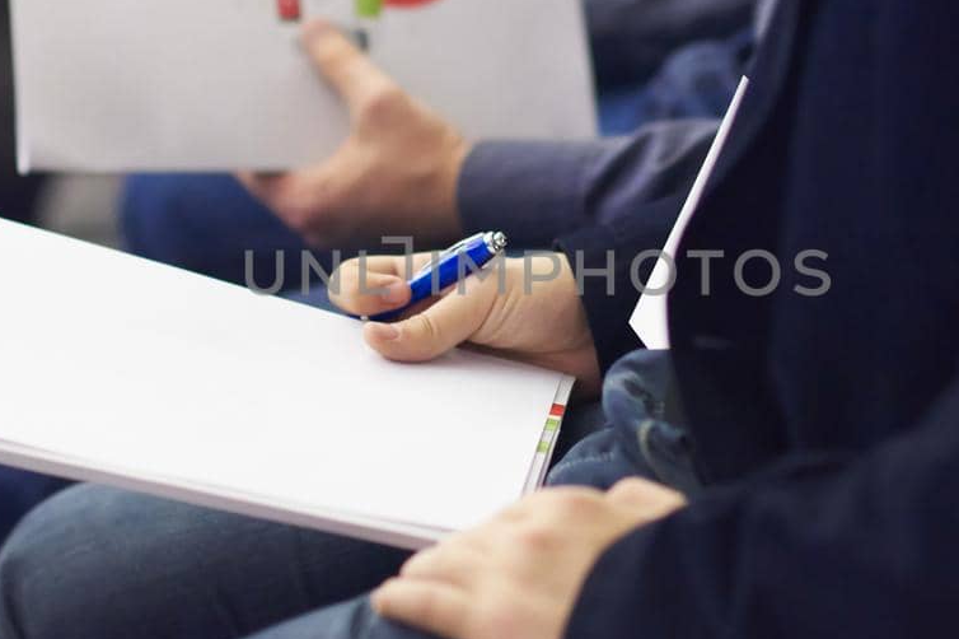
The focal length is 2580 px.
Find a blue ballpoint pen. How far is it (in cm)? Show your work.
Position in the image: (448, 270)
Endpoints: (373, 321), (503, 234)
Size in pixels = √((503 - 373)² + (321 - 234)²) = 156 px
Real size ≈ 6.6 cm
Distance = focal length × real size / size in pixels = 2580 × 6.6 / 156 = 109.2 cm
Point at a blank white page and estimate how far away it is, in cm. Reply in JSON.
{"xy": [169, 385], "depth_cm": 102.6}
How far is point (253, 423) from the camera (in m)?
1.015
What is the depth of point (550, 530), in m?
0.924
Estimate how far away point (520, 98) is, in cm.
125.4
